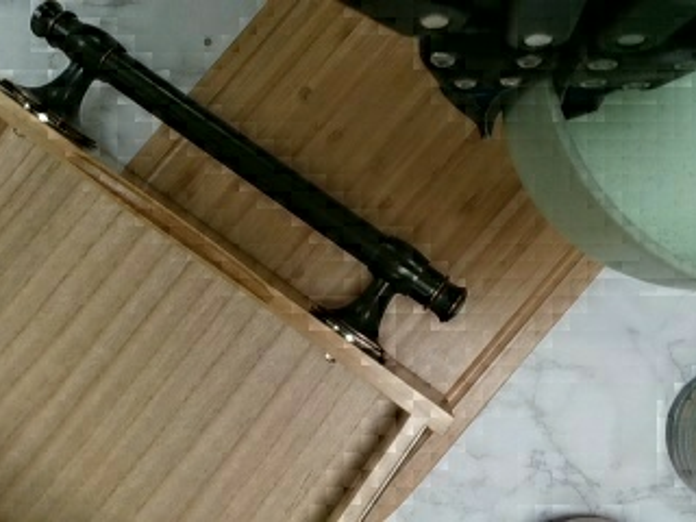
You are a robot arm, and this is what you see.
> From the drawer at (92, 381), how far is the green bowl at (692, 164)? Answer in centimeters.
39.8 cm
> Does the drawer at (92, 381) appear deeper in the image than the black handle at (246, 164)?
Yes
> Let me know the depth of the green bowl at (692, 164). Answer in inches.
7.2 in
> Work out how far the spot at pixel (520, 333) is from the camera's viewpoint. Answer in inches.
17.4 in
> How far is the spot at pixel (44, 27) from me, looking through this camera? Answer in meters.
0.415 m
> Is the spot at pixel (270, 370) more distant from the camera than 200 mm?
Yes
